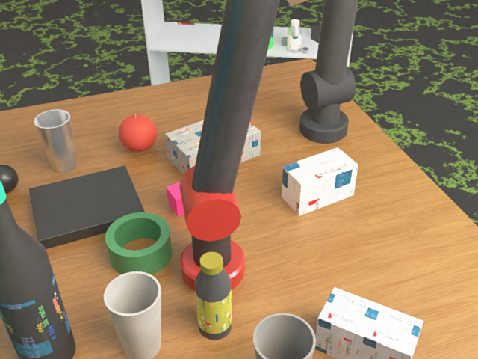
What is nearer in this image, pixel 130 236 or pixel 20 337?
pixel 20 337

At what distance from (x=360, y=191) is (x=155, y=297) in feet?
1.568

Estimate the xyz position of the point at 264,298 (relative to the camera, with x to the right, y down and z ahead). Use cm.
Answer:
(4.0, 18.4, 86.9)

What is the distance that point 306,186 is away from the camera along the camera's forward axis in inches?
38.57

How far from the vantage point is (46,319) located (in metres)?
0.711

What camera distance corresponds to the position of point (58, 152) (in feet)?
3.552

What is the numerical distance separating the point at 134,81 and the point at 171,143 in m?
2.034

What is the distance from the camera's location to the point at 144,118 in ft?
3.768

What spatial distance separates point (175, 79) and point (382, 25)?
1.436 m

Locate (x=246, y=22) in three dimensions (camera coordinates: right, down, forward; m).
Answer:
(0.008, -0.176, 0.632)

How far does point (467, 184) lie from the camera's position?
2331 millimetres

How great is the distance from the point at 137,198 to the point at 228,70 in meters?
0.426

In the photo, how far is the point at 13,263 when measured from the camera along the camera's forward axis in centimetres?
64.8

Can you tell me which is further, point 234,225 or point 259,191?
point 259,191

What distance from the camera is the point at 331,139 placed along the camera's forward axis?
46.59 inches

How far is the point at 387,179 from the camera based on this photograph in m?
1.097

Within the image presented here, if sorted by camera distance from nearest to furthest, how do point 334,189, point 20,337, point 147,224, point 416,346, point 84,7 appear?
1. point 20,337
2. point 416,346
3. point 147,224
4. point 334,189
5. point 84,7
